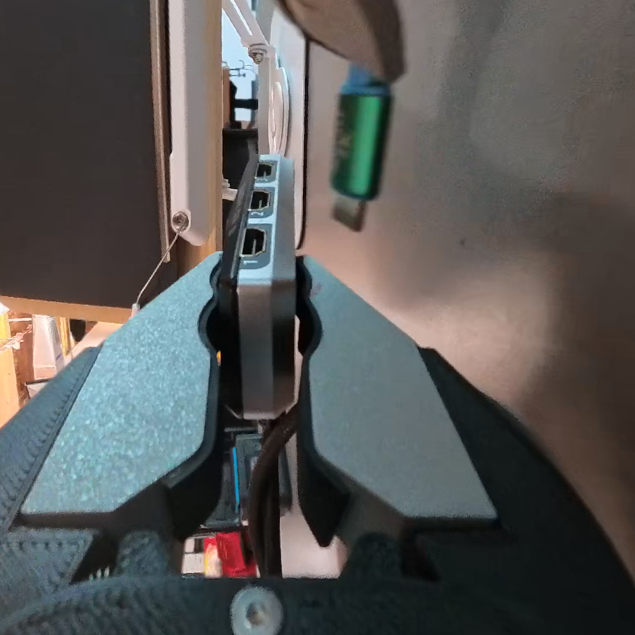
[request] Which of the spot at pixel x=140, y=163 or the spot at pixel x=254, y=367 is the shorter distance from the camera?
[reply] The spot at pixel x=254, y=367
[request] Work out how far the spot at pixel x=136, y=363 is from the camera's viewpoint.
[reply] Around 9 cm
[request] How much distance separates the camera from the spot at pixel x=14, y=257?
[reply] Around 34 cm
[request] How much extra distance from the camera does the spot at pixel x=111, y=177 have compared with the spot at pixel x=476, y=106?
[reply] Around 16 cm
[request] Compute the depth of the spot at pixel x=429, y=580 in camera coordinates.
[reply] Around 6 cm
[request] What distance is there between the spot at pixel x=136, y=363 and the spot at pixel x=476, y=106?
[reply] Around 12 cm
